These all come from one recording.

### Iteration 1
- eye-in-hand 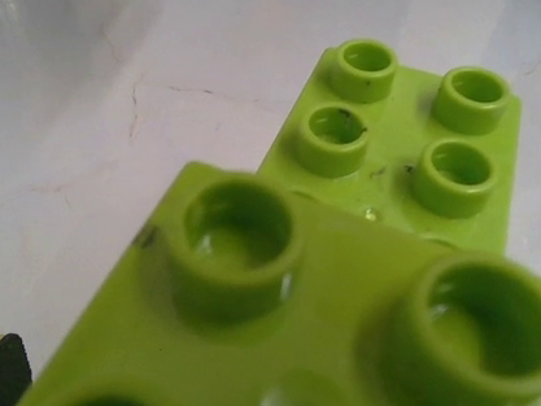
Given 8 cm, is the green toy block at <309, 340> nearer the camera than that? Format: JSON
{"result": true}

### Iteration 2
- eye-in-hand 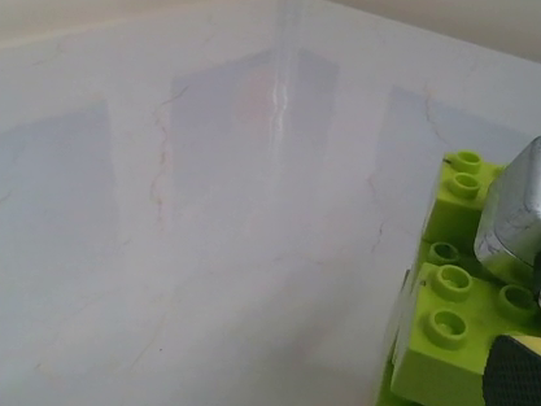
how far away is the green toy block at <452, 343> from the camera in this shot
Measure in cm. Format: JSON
{"result_cm": 14}
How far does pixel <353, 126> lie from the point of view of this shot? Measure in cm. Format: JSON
{"result_cm": 47}
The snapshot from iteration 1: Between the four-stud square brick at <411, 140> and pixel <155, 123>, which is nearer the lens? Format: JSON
{"result": "four-stud square brick at <411, 140>"}

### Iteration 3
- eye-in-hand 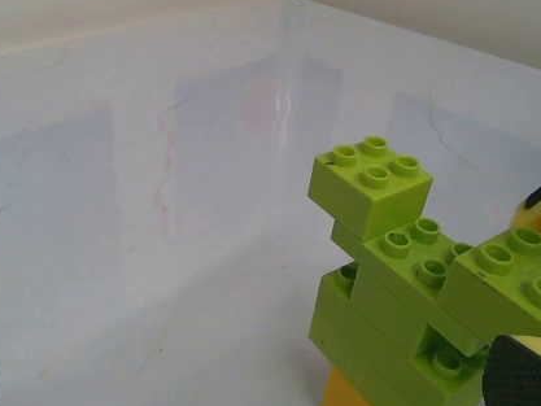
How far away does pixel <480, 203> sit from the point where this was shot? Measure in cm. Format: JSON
{"result_cm": 40}
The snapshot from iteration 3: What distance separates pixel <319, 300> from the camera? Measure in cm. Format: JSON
{"result_cm": 22}
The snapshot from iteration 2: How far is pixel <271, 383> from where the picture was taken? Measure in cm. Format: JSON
{"result_cm": 25}
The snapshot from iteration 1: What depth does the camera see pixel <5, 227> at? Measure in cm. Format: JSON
{"result_cm": 18}
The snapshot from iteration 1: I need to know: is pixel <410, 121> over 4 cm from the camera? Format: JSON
{"result": true}
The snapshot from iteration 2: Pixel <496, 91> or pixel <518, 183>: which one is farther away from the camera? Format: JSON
{"result": "pixel <496, 91>"}
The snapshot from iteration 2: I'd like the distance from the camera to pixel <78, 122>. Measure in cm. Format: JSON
{"result_cm": 43}
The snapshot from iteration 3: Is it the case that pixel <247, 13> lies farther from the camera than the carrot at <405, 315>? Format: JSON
{"result": true}
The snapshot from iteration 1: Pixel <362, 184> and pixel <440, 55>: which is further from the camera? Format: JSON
{"result": "pixel <440, 55>"}
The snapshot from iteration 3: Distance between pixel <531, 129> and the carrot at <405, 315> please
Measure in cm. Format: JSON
{"result_cm": 40}
